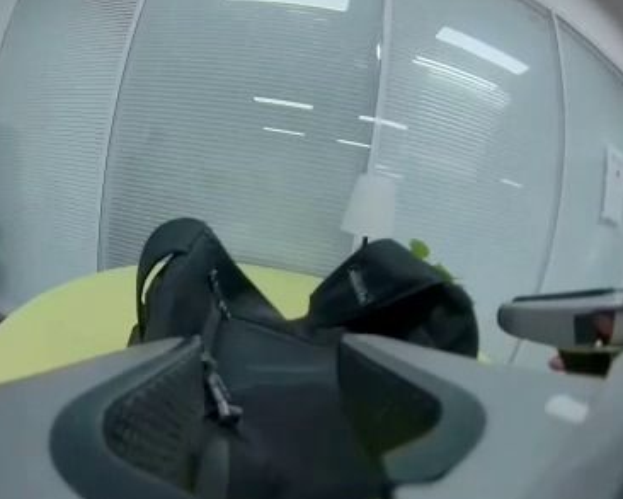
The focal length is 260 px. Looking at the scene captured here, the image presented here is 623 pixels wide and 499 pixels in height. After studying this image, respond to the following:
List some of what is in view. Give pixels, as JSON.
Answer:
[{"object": "backpack", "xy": [276, 356]}]

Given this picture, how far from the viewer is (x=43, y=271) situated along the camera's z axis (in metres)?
0.874

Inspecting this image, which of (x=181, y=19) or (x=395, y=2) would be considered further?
(x=395, y=2)

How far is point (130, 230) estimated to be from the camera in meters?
0.892

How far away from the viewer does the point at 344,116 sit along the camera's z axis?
0.917 m

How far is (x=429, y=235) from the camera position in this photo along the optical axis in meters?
1.066

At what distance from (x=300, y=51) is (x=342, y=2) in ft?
1.070

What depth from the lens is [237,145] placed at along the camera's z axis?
887 mm

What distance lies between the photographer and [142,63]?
0.746m

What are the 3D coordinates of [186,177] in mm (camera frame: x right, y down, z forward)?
(-480, -272, 884)

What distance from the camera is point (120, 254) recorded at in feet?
2.968

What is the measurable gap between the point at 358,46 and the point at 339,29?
0.107m

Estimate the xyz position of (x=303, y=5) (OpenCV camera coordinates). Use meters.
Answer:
(0.013, -1.001, 0.792)

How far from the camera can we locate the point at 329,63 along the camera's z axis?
864 millimetres

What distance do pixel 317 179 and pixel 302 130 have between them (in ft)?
0.654

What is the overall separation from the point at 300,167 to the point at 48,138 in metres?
1.204
